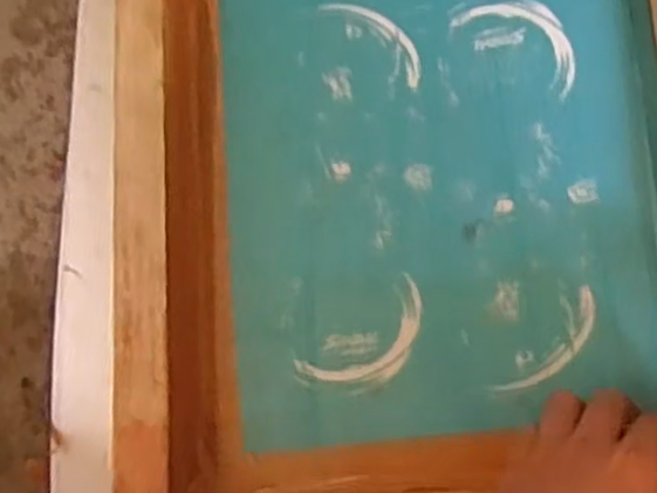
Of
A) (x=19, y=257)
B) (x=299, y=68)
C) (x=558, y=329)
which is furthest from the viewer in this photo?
(x=19, y=257)

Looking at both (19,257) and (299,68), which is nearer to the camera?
(299,68)

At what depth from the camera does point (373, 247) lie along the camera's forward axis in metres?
0.523

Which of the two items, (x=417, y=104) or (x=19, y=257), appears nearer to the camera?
(x=417, y=104)

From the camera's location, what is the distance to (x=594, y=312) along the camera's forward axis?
1.601ft

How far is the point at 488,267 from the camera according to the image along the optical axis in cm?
50.8

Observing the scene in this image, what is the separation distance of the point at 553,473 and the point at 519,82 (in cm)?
24.3

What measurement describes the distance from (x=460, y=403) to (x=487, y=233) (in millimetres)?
104

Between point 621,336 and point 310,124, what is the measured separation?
0.235m

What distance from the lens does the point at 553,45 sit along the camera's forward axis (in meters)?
0.511

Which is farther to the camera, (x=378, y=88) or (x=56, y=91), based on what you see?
(x=56, y=91)

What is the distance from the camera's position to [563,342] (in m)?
0.491

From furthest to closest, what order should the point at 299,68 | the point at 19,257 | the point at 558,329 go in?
1. the point at 19,257
2. the point at 299,68
3. the point at 558,329

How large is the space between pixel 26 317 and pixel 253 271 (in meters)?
0.202

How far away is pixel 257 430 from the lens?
20.62 inches

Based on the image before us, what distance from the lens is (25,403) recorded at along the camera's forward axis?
2.070 ft

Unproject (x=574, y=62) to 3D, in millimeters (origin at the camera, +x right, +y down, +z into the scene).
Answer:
(156, -117, 507)

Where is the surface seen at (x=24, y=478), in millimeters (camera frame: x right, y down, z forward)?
(-206, 158, 622)

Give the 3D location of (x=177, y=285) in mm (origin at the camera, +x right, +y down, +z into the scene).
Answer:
(-88, 22, 516)

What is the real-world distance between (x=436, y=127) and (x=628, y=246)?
0.464ft

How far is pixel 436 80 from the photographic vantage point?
0.526 metres

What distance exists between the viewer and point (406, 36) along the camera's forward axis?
1.744ft

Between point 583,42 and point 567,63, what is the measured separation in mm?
18
